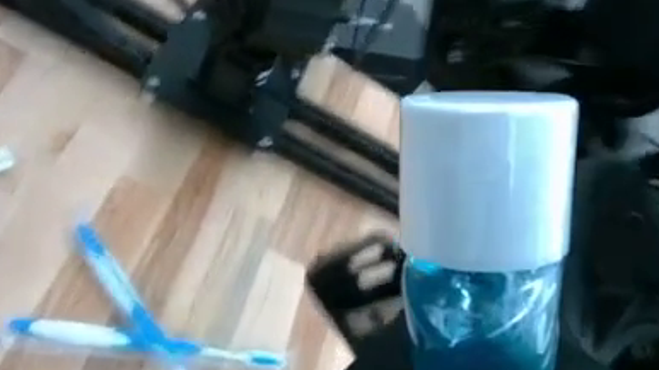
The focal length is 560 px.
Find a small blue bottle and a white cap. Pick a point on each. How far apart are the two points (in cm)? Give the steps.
Small blue bottle: pixel (484, 312), depth ≈ 7.0 cm
White cap: pixel (489, 144), depth ≈ 6.3 cm
Gap in the image plane ≈ 2.0 cm
Depth gap = 7.0 - 6.3 = 0.7 cm
Total distance = √(gap in the image plane² + depth gap²) = √(2.0² + 0.7²) = 2.1 cm
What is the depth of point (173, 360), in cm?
40.0
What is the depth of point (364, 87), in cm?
66.7
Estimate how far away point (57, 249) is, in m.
0.391
